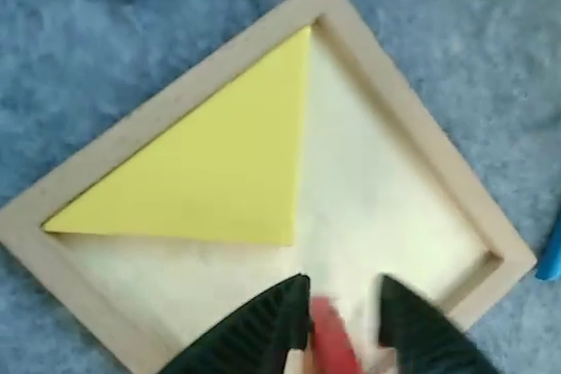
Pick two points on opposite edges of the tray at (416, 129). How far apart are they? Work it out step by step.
True size ≈ 12.1 cm
Opposite edges: (122, 363), (441, 129)
Apparent size = √((441 − 122)² + (363 − 129)²) = 396 px
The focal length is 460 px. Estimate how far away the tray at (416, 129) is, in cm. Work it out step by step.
Distance from the camera = focal length × true size / apparent size = 460 × 12.1 / 396 = 14.1 cm
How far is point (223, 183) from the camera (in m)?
0.135
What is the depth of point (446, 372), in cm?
9.0
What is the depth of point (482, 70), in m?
0.166
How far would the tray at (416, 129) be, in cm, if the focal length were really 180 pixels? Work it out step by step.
Distance from the camera = focal length × true size / apparent size = 180 × 12.1 / 396 = 5.5 cm
